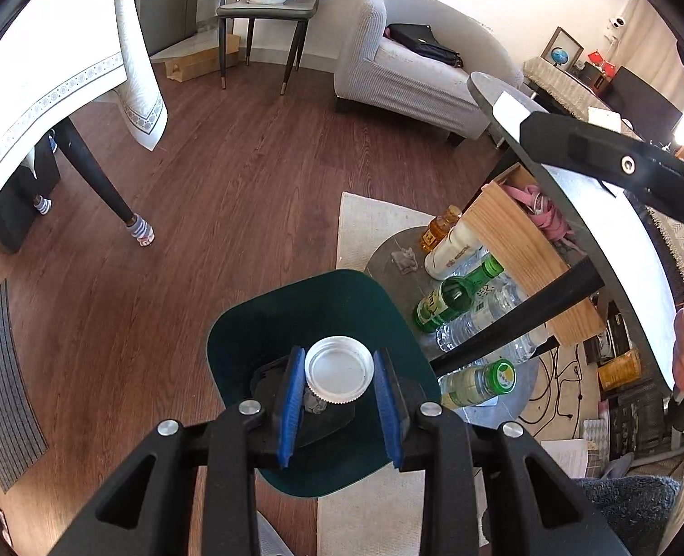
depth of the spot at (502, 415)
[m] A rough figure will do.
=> That's 0.44 meters.
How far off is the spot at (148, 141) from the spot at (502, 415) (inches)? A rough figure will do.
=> ~32 inches
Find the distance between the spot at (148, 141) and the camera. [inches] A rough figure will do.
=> Maybe 13 inches.
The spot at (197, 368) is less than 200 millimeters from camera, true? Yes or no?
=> No.
